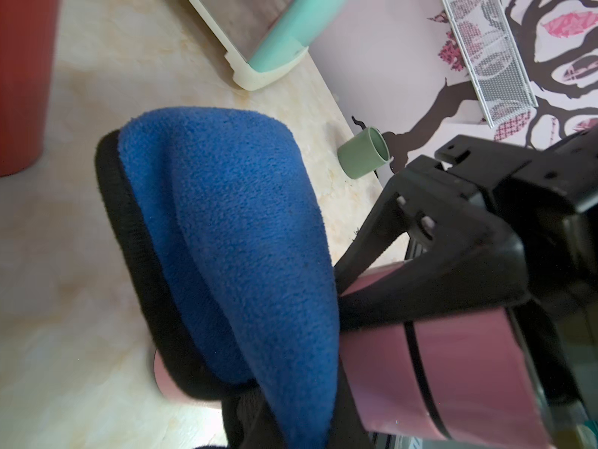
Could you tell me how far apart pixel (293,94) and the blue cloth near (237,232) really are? I'd say 475 mm.
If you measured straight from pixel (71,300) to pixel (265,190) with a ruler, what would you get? Around 182 mm, point to point.
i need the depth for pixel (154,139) About 84 mm from the camera.
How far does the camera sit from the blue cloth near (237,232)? Approximately 75 mm.
